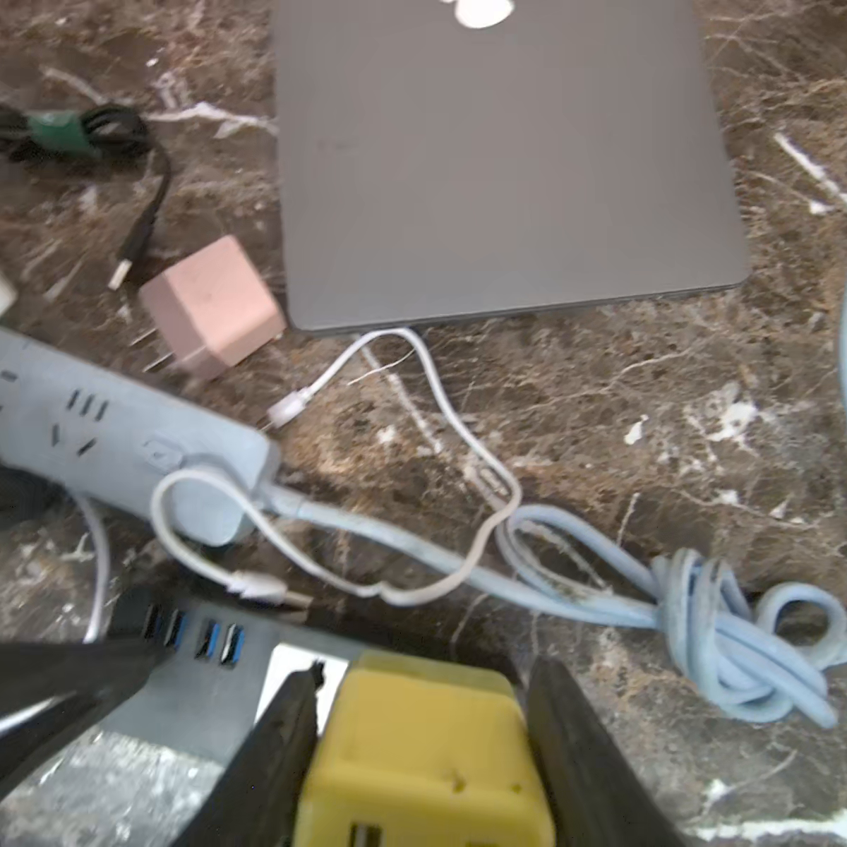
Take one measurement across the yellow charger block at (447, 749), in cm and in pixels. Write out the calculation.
Real size ≈ 3.5 cm
Endpoints: (315, 749), (529, 749)
Size in pixels = 529 − 315 = 214 px
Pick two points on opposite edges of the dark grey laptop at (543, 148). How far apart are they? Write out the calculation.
Real size ≈ 21.1 cm
Endpoints: (280, 166), (720, 137)
Size in pixels = √((720 − 280)² + (166 − 137)²) = 441 px
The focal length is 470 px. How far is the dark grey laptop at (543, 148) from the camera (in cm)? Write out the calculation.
Depth = focal length × real size ÷ size in pixels = 470 × 21.1 ÷ 441 = 22.5 cm
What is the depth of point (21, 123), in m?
0.218
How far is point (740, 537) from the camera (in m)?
0.211
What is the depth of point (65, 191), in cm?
23.4
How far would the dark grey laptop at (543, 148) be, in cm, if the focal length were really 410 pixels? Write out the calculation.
Depth = focal length × real size ÷ size in pixels = 410 × 21.1 ÷ 441 = 19.6 cm
